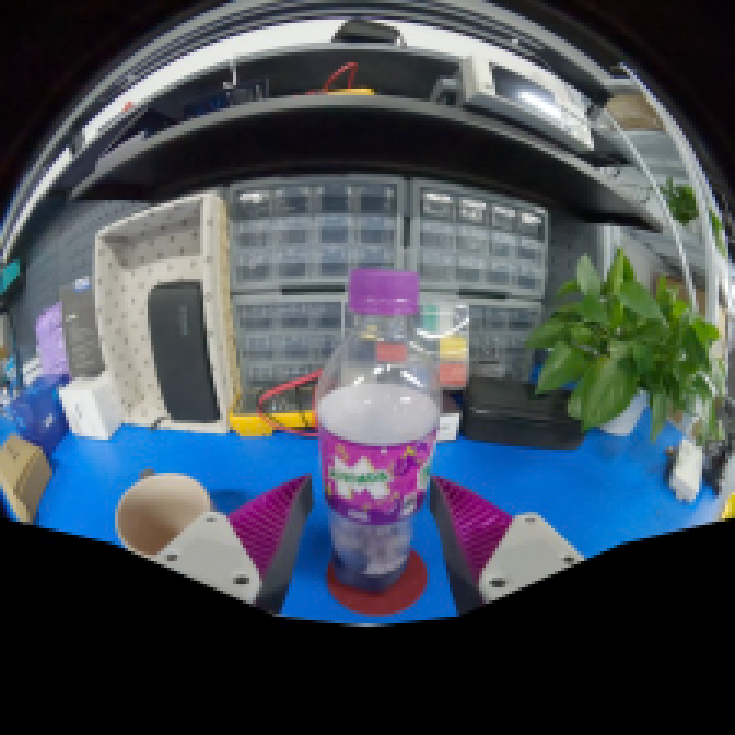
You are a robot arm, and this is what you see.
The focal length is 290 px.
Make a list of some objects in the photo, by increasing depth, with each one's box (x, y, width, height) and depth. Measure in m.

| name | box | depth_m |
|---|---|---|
| dark red coaster | [328, 551, 99, 66] | 0.186 |
| black speaker | [148, 282, 72, 141] | 0.319 |
| black case | [459, 377, 125, 73] | 0.363 |
| small white box | [436, 394, 23, 49] | 0.380 |
| clear plastic drawer cabinet | [230, 174, 177, 118] | 0.391 |
| clear plastic drawer cabinet | [407, 180, 141, 119] | 0.416 |
| clear plastic drawer cabinet | [233, 292, 112, 121] | 0.448 |
| clear plastic drawer cabinet | [463, 299, 78, 82] | 0.485 |

